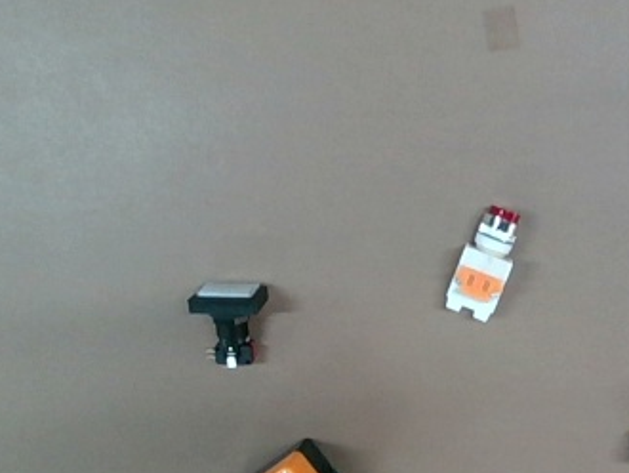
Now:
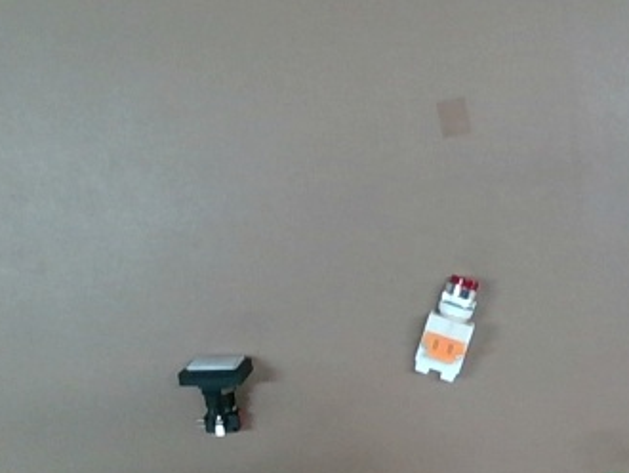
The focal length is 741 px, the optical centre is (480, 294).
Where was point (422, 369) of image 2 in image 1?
[453, 306]
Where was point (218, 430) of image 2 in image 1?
[229, 361]
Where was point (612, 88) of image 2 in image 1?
out of view
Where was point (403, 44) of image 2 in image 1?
out of view
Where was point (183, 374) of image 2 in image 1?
[194, 301]
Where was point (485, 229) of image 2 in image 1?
[529, 157]
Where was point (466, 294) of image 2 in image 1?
[505, 227]
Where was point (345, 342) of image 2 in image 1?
[371, 273]
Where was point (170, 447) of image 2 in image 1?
[177, 377]
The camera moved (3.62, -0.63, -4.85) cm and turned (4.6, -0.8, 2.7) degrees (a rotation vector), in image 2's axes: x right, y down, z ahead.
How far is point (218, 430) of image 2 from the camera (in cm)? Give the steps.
In image 1: (229, 361)
Lens distortion: small
Corrected for the turn = (229, 361) rotated by (-4.6, 0.8, -2.7) degrees = (243, 433)
Parallax in x = 243 - 218 = 25 px
Pixels from centre = 243 - 480 = -237 px
Depth = (focal length * move right - pixels from centre * move ahead) / parallax = (741 * 3.62 - (-237) * (-4.85)) / 25 = (2682.42 - 1149.45) / 25 = 1532.97 / 25 = 61.3 cm
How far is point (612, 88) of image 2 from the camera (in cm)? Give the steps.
In image 1: out of view, so can't triangulate
Depth by eye ~ 58.9 cm
